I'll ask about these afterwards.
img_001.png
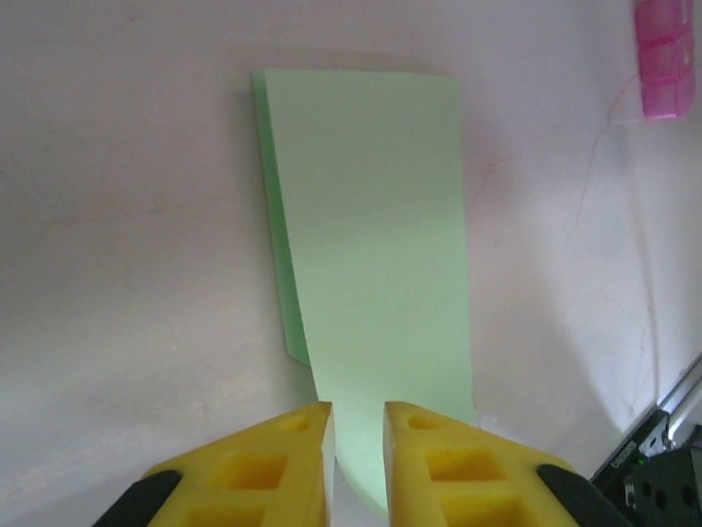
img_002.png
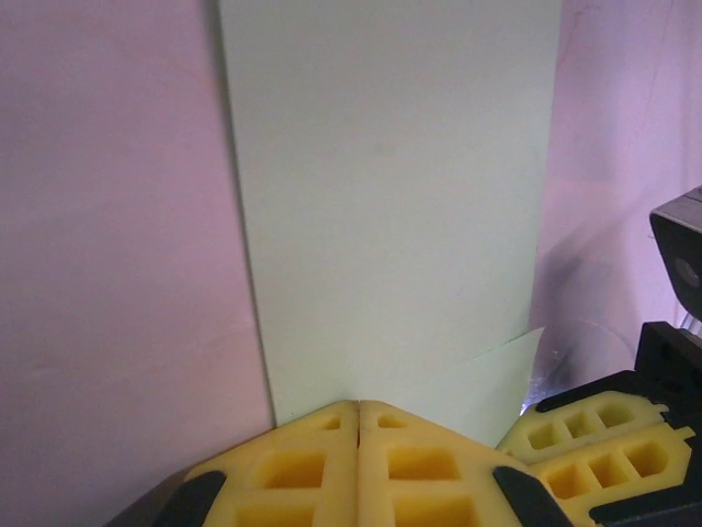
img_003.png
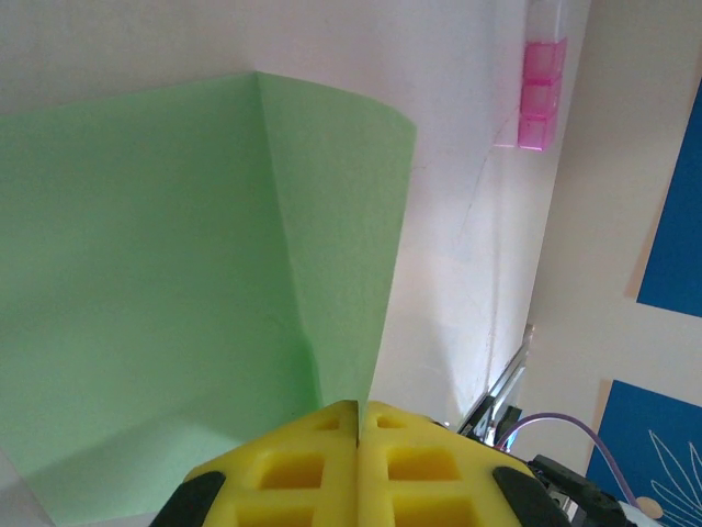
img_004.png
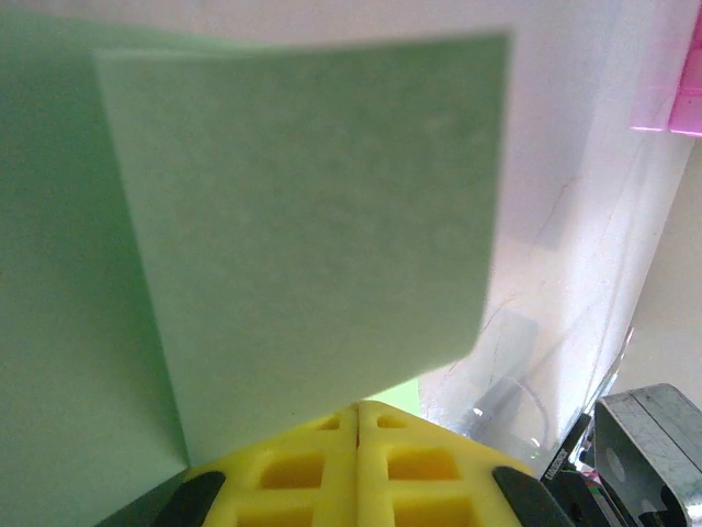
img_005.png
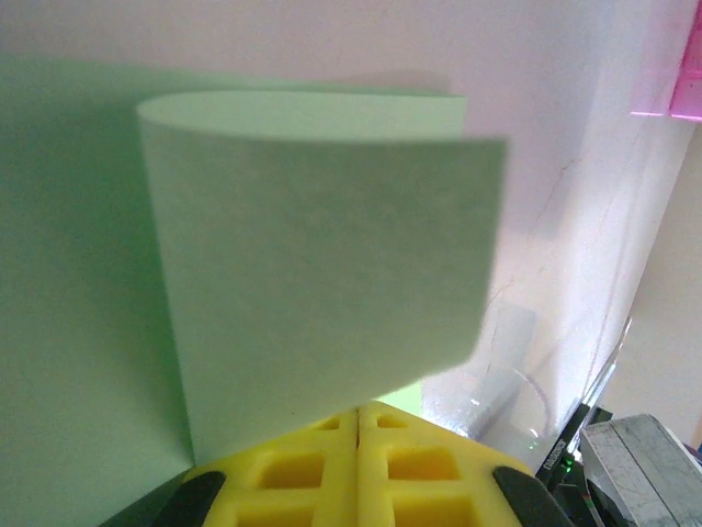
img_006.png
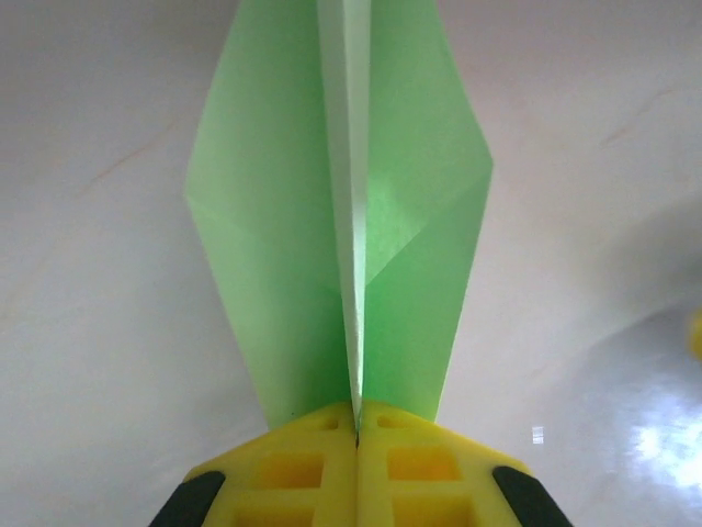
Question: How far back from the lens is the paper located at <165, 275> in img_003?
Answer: 4.7 inches

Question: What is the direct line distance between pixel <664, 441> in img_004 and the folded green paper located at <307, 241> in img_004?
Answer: 4.7 inches

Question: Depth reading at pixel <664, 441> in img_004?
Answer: 4.7 inches

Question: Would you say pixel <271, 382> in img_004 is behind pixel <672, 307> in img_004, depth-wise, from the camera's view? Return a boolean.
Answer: False

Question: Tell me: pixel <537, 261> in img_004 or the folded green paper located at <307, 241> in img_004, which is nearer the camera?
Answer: The folded green paper located at <307, 241> in img_004

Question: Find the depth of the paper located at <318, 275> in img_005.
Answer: 2.7 inches

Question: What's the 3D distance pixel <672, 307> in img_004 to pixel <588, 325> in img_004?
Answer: 14.2 inches

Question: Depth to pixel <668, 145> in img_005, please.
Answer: 13.3 inches

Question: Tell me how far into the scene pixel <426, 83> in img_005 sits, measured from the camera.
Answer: 3.1 inches

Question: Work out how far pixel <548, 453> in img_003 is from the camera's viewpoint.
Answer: 28.3 inches

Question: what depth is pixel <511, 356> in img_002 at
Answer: 5.8 inches

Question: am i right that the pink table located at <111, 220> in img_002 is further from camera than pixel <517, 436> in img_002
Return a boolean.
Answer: False

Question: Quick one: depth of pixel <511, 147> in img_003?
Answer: 14.5 inches

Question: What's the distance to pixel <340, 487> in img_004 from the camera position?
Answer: 2.4 inches

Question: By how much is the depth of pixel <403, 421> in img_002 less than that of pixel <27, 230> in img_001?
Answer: 1.1 inches

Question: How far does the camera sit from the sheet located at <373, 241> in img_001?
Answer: 7.1 inches

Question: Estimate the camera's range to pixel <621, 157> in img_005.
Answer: 8.8 inches

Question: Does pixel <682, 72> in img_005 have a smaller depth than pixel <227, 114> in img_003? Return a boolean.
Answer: False

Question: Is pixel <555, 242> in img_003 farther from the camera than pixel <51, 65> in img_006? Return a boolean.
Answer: True

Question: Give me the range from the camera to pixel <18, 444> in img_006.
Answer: 4.1 inches

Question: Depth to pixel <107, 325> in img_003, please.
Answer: 4.3 inches

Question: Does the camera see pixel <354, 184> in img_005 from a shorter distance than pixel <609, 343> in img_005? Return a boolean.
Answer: True

